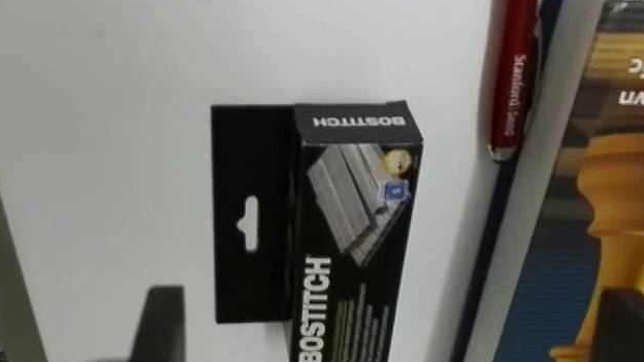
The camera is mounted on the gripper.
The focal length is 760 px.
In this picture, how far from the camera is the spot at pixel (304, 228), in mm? Roughly 284 millimeters.
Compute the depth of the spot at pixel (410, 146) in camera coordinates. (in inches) Roughly 10.7 inches.
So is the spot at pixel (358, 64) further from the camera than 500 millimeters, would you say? No.
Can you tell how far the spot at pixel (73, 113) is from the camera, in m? Roughly 0.272 meters.
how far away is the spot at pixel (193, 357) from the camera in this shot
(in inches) Roughly 13.6 inches.
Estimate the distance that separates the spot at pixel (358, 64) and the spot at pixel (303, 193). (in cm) Roughly 5.0 centimeters.
